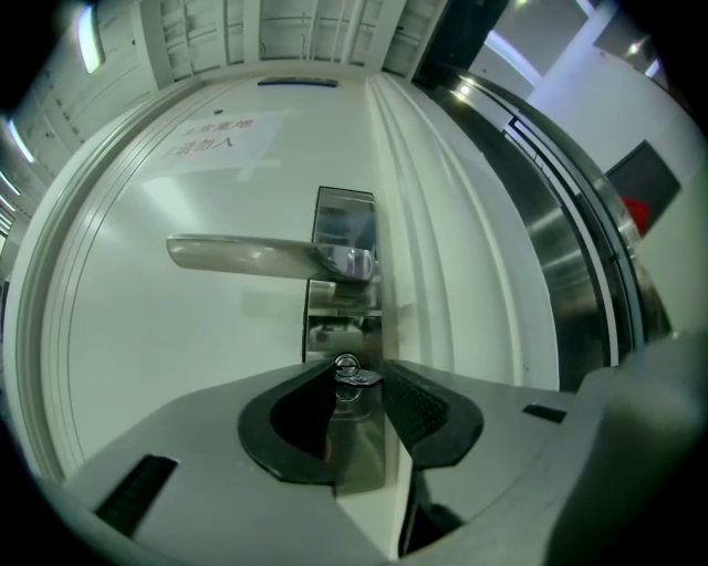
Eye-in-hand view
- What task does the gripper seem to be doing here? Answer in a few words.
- Turning a key in a door lock
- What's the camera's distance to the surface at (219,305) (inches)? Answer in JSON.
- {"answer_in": 4.8}
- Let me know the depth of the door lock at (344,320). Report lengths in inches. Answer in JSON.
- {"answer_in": 5.3}
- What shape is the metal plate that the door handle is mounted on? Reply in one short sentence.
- The plate is a tall, narrow rectangle.
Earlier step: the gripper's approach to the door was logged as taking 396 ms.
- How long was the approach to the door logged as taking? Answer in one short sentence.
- The approach was logged as taking 396 ms.
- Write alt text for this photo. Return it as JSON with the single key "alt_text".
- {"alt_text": "Fisheye view of a two-jawed gripper in front of a white door with a silver lever handle and red writing on it."}
